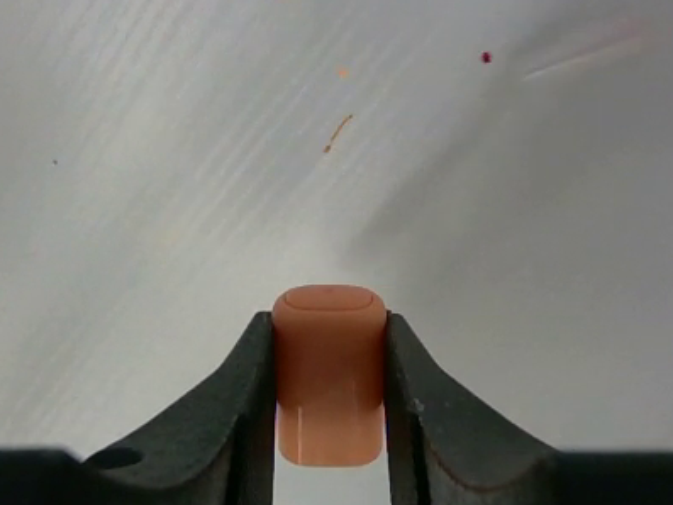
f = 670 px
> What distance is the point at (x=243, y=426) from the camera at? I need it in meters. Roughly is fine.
0.09 m
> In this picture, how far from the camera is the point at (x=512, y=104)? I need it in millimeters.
178 mm
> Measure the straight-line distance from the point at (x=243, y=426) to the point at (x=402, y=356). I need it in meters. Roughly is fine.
0.04 m
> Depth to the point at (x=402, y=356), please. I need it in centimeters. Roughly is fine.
12 cm
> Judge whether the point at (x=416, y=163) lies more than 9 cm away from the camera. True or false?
True
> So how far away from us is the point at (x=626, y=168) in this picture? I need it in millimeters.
183 mm
